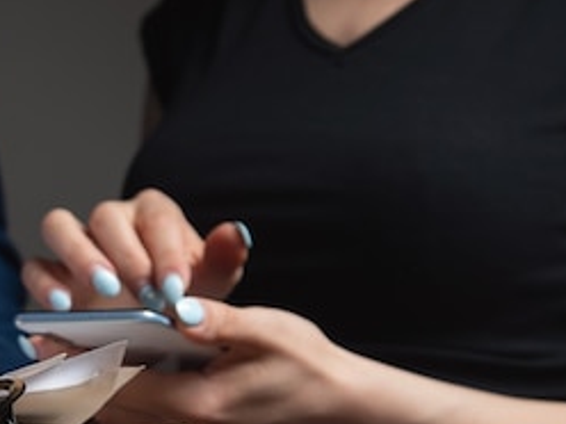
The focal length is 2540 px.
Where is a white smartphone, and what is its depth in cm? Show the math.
Position in the image: (119, 327)
Endpoints: (17, 318), (215, 349)
Apparent span = √((215 − 17)² + (349 − 318)²) = 200 px
Real span ≈ 8.6 cm
Depth = focal length × real span / apparent span = 2540 × 8.6 / 200 = 109.2 cm
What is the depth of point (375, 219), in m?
1.275
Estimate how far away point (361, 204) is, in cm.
127.9
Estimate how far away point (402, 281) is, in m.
1.271
